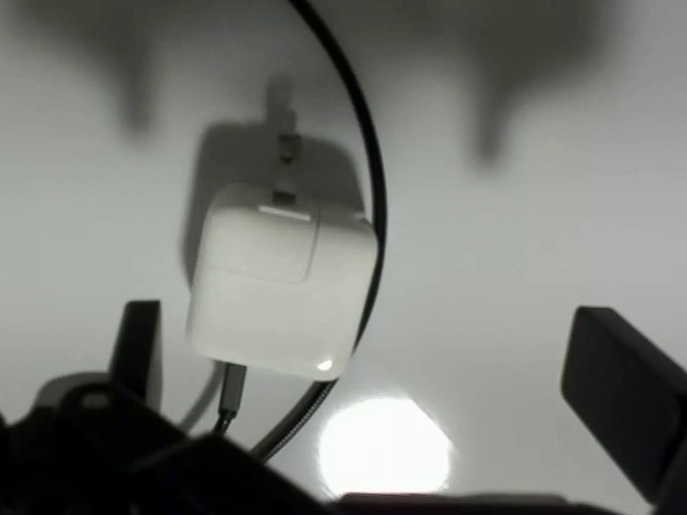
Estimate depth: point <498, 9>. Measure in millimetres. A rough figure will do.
209
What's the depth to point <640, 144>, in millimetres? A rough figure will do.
223
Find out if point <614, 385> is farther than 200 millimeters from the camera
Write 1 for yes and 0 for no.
0
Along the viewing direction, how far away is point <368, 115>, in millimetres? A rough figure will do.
213
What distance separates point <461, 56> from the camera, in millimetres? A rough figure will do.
212
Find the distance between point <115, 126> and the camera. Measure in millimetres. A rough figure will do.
210
